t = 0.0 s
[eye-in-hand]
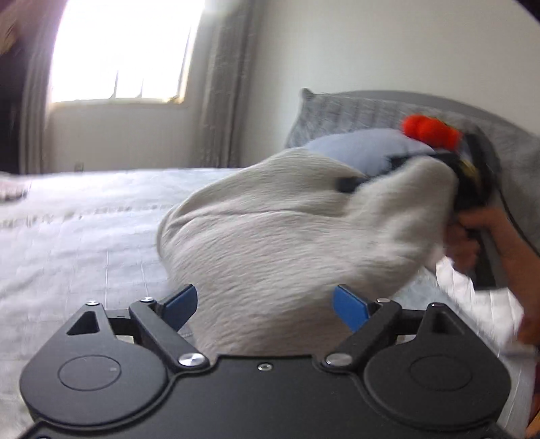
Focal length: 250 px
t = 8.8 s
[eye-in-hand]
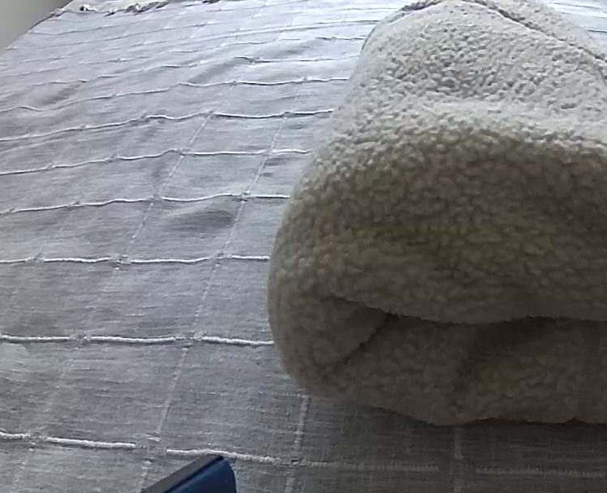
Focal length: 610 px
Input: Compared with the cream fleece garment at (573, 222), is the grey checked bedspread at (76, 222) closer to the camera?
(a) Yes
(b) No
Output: b
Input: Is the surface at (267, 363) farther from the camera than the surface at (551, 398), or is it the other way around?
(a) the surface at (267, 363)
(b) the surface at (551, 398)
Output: a
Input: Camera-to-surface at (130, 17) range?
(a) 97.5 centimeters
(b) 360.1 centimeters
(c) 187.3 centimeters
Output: a
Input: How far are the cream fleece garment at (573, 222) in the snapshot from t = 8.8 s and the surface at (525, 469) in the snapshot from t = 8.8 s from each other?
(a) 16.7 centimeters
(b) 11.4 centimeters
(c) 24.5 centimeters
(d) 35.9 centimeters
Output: b
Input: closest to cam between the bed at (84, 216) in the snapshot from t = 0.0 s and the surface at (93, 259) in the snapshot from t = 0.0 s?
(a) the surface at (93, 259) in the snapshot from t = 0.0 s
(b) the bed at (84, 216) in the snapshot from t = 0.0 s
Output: a
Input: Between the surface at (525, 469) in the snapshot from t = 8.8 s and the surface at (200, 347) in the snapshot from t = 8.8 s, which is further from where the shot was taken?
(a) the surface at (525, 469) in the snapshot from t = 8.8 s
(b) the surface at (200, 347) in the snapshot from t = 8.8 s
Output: b
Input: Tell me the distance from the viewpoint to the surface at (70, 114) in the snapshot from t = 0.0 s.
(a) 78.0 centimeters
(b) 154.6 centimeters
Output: b
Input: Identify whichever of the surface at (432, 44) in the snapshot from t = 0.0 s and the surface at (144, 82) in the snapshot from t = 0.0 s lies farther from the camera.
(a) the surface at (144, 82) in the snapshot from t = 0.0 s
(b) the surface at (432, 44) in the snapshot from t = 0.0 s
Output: a
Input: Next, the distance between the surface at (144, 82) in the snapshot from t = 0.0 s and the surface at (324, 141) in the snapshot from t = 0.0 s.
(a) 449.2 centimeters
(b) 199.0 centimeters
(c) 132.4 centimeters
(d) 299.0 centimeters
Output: b
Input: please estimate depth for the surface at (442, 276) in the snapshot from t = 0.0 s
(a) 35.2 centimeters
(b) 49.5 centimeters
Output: b
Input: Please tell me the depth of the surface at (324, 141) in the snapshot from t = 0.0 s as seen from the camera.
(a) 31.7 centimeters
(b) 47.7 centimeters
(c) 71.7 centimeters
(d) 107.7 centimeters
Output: d
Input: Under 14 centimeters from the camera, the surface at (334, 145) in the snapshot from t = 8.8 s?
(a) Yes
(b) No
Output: b
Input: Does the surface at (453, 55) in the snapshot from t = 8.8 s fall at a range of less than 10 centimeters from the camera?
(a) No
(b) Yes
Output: a
